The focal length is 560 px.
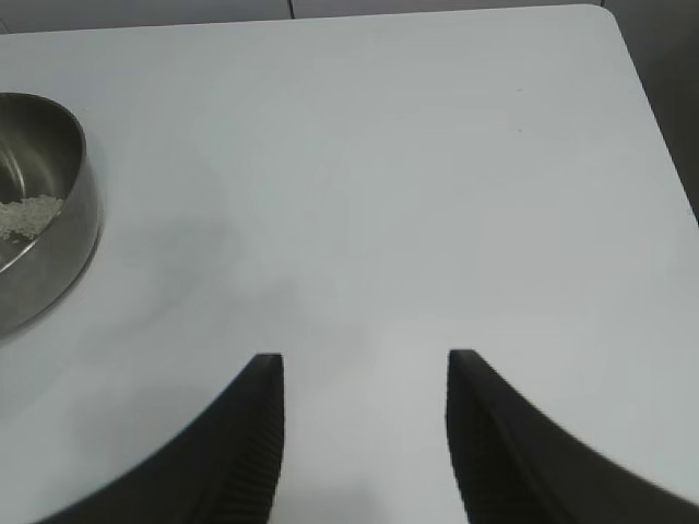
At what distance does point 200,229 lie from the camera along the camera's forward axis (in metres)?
0.396

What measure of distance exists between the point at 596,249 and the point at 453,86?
0.190 m

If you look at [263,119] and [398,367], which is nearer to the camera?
[398,367]

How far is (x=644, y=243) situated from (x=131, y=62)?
1.494ft

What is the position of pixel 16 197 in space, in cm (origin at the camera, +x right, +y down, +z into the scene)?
(-25.3, -4.0, 42.6)

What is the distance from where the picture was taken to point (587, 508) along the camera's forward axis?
6.4 centimetres

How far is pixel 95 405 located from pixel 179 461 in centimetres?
28.2

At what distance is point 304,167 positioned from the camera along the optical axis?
1.405ft

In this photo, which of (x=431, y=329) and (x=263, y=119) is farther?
(x=263, y=119)

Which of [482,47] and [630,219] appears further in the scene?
[482,47]

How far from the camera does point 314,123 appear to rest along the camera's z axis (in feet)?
1.501

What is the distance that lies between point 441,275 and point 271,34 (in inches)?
12.37

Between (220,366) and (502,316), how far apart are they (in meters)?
0.173

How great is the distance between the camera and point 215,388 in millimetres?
327

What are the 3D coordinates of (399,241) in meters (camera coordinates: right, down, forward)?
(0.031, -0.006, 0.380)

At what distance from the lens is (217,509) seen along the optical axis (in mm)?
70

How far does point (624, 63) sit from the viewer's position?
482mm

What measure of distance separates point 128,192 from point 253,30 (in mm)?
221

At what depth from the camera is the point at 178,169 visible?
0.433m

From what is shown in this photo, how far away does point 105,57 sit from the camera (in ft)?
1.732

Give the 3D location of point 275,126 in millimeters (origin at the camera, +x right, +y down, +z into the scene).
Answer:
(-63, -101, 458)
